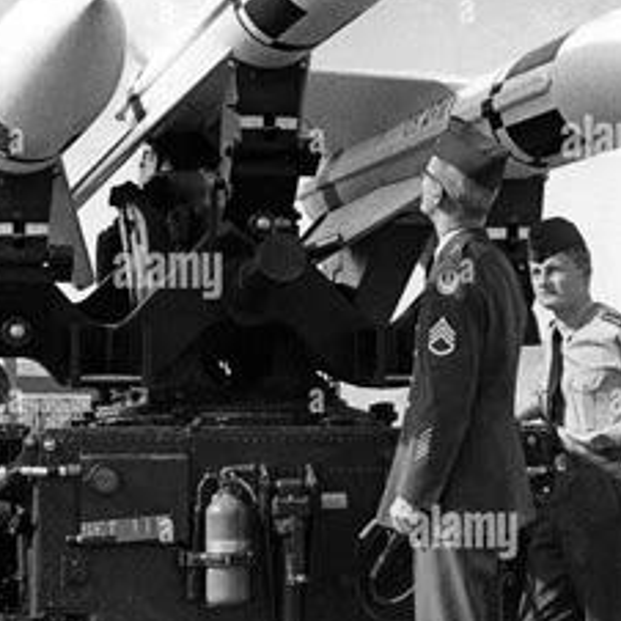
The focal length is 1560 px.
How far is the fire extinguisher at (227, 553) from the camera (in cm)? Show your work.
Opposite edges: (227, 484), (227, 606)
Real size ~ 33.4 cm
Size in pixels = 606 - 484 = 122 px
Depth = focal length * real size / size in pixels = 1560 * 33.4 / 122 = 427.1 cm
